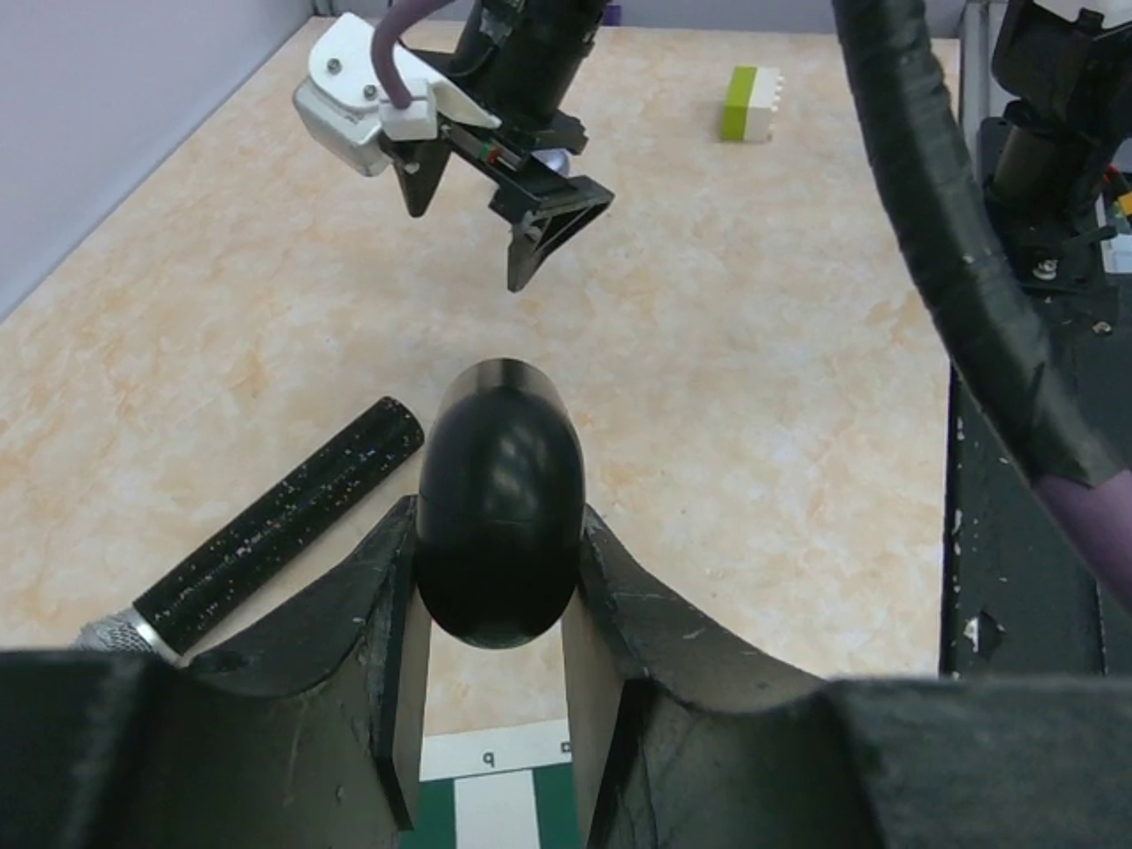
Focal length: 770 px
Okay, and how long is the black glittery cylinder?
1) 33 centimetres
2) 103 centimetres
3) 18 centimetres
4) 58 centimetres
3) 18 centimetres
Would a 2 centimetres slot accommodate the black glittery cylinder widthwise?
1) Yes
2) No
2) No
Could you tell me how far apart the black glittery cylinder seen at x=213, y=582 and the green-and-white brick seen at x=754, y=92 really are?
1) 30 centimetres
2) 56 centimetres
2) 56 centimetres
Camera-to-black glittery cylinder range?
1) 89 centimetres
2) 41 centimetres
2) 41 centimetres
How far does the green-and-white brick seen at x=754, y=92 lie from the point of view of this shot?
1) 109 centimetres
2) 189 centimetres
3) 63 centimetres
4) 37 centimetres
3) 63 centimetres
